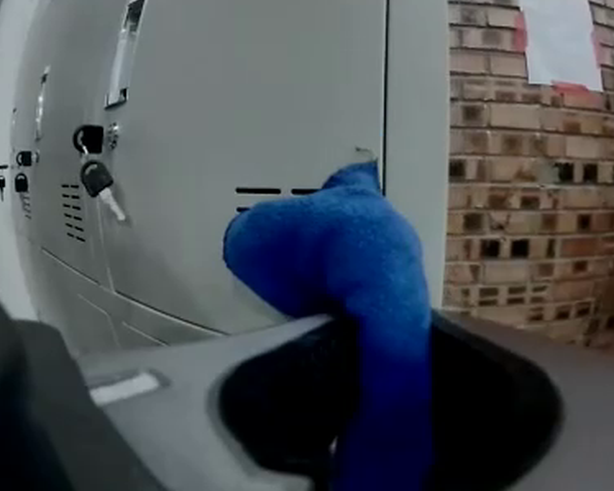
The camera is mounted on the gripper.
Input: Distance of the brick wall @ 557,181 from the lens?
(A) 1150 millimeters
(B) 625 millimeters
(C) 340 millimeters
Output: C
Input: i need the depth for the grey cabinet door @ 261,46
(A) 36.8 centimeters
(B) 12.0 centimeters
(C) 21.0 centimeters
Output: B
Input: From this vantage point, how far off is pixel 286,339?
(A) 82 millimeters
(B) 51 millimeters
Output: A
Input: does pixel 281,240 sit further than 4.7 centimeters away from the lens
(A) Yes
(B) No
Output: A
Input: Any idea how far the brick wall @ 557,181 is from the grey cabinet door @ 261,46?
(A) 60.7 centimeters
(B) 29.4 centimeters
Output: A
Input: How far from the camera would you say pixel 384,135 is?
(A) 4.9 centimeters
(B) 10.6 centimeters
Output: B
